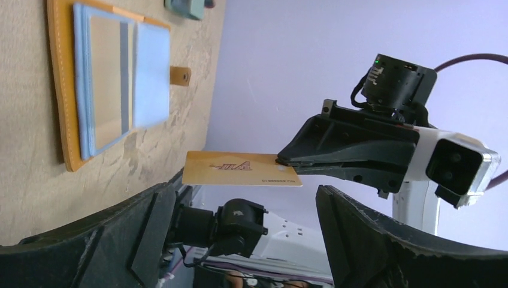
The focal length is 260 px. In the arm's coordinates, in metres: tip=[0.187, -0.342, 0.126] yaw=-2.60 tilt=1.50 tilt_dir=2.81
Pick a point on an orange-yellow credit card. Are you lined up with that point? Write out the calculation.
Orange-yellow credit card: at (212, 168)
Where the gripper would land if it went straight down: (40, 162)
Offset right in the picture ≈ -0.003 m
Offset up in the picture ≈ -0.047 m
Picture right, in the arm's axes = (cos(yaw), sin(yaw)) = (cos(-2.60), sin(-2.60)) = (-0.857, -0.516)
Picture up, in the arm's axes = (-sin(yaw), cos(yaw)) = (0.516, -0.857)
Move = offset right * picture right + offset up * picture up = -0.003 * (-0.857, -0.516) + (-0.047) * (0.516, -0.857) = (-0.022, 0.042) m
Target = tip + move = (0.187, -0.342) + (-0.022, 0.042) = (0.165, -0.300) m
Distance to move = sqrt((-0.022)^2 + 0.042^2) = 0.047 m
Lined up (within 0.02 m)? 0.047 >= 0.02, so no
